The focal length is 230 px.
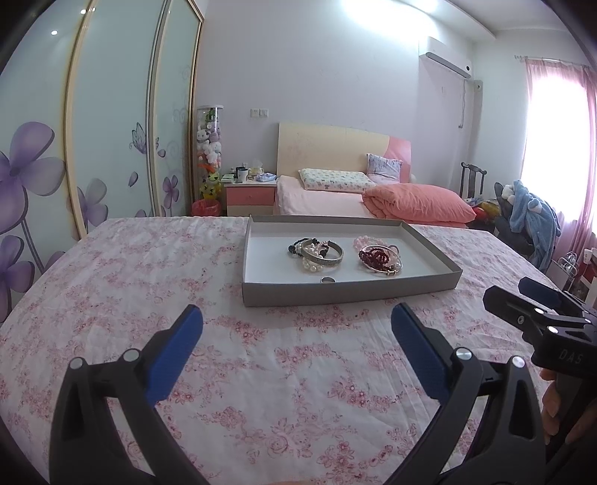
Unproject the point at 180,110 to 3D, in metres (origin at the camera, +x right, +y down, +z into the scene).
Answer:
(-1.010, -1.144, 1.542)

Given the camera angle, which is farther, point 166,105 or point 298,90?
point 298,90

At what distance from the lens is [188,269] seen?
0.303m

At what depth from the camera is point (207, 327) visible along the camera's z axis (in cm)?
21.6

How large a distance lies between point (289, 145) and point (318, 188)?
1.906 ft

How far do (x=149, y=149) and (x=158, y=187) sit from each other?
0.944ft

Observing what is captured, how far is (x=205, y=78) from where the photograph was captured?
1661 millimetres

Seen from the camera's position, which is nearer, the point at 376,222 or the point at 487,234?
the point at 376,222

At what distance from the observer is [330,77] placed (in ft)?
5.999

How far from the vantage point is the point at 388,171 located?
2135 mm

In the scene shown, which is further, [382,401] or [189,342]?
[382,401]

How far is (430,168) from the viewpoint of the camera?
7.921ft

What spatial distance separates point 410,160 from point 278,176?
4.860ft

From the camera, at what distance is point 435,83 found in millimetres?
1895

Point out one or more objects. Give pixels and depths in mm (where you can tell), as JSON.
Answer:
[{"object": "silver bangle", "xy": [323, 256]}, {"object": "pink nightstand", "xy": [250, 196], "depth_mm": 1946}, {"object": "small silver ring", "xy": [327, 280]}, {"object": "orange duvet", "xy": [418, 203], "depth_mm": 1193}, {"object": "shallow grey tray", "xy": [347, 289], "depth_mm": 256}]

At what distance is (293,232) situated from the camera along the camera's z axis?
1.378ft

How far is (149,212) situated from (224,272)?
4.424 feet

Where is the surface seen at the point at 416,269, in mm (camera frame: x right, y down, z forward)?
(197, 44, 345)
